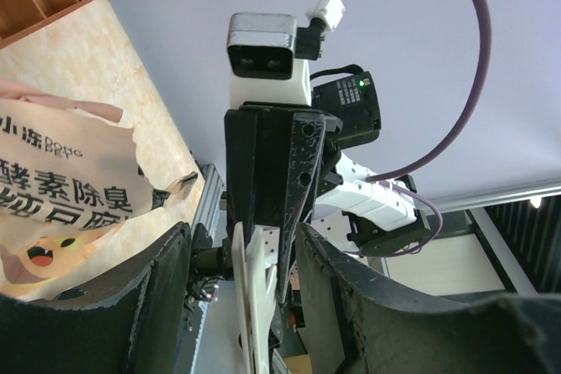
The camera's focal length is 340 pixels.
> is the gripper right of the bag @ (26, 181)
yes
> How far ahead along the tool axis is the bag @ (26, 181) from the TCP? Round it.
Close to 6 centimeters.
